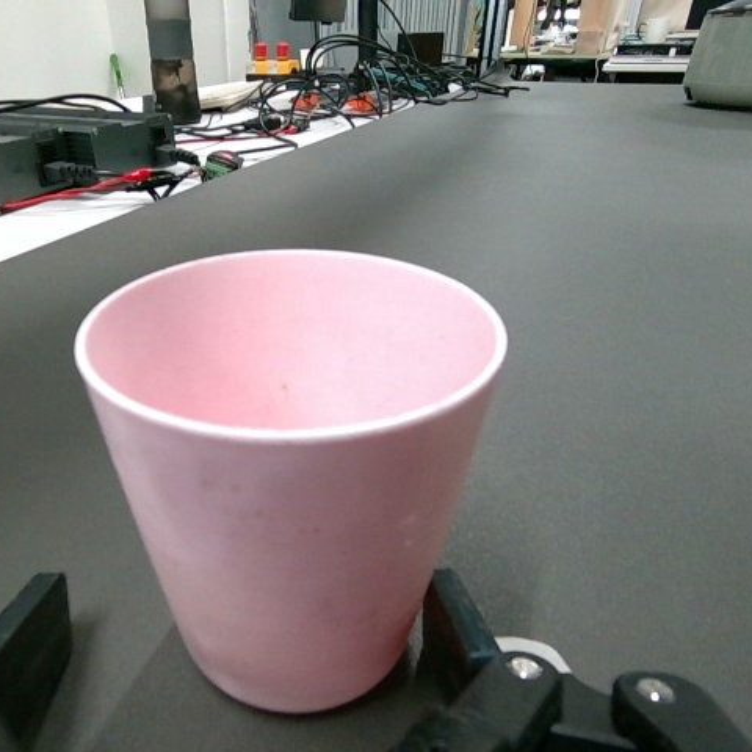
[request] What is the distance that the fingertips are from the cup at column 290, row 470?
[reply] 9.7 cm
